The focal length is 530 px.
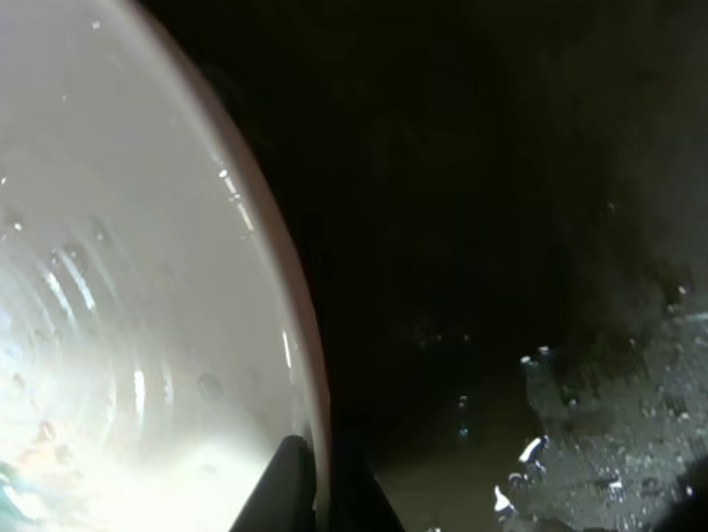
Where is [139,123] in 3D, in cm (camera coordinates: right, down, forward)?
(-3.8, -2.5, 9.2)

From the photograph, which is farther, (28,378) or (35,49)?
(28,378)

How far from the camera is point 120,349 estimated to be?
0.11 meters

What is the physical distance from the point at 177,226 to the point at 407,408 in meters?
0.05

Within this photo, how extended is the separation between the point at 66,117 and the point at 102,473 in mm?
83

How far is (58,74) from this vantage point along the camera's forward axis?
93 mm

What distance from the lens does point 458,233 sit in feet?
0.27

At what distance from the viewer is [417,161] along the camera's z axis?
82mm

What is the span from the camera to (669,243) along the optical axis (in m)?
0.07

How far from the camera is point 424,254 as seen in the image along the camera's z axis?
8.6 cm

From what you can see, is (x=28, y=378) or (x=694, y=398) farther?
(x=28, y=378)

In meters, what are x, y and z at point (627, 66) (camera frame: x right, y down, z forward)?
(0.035, -0.026, 0.070)

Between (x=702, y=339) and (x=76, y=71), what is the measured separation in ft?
0.36

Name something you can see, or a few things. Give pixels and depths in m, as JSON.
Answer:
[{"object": "plate", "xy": [48, 306], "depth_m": 0.113}]

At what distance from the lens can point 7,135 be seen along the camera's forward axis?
0.332 ft

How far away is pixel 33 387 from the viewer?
4.81 inches

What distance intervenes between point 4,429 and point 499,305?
0.13m
